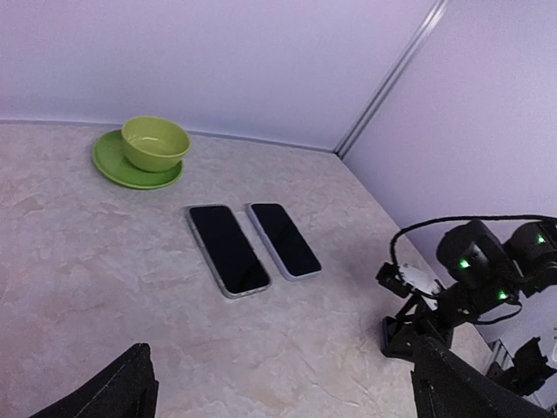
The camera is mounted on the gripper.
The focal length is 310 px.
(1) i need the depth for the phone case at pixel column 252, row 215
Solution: 491 mm
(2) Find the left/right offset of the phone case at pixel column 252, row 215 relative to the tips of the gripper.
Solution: left 42 mm
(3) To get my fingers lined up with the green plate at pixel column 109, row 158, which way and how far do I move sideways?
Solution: left 259 mm
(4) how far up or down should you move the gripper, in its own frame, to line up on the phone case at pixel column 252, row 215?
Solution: down 137 mm
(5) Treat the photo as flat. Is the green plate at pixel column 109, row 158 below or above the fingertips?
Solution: above
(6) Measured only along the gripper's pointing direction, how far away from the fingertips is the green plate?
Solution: 347 mm
